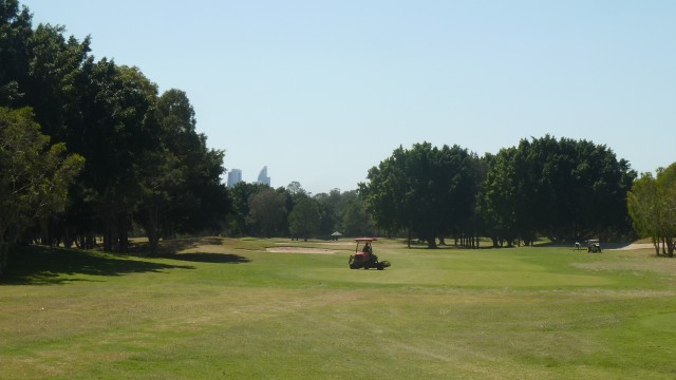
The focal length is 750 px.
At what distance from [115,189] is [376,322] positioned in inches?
1806

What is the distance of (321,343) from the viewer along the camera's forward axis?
18.5 metres

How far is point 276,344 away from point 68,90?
33190 mm

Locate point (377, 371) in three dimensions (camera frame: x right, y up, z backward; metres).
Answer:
(0.80, -3.66, -15.17)

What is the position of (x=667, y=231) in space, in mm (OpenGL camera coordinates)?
(28760, -3647, -65688)

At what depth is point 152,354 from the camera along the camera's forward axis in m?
16.0

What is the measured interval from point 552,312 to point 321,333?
30.5 feet

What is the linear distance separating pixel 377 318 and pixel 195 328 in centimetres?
627

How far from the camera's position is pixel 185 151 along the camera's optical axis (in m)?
76.8

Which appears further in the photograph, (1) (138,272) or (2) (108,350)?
(1) (138,272)

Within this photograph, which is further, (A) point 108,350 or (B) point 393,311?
(B) point 393,311

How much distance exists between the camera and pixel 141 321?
21.3 m

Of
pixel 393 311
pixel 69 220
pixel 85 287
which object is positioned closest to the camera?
pixel 393 311

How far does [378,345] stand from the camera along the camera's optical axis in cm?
1845

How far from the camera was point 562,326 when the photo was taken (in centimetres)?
2203

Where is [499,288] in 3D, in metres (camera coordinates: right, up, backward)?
(7.80, -4.78, -36.38)

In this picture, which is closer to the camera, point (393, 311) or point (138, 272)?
point (393, 311)

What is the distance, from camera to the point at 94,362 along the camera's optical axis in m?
14.8

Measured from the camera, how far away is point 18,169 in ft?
119

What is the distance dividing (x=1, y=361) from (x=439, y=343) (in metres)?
10.1

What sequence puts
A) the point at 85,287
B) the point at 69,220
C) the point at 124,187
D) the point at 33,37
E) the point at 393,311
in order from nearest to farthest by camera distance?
1. the point at 393,311
2. the point at 85,287
3. the point at 33,37
4. the point at 124,187
5. the point at 69,220

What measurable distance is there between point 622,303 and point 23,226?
1168 inches

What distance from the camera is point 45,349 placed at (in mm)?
15953
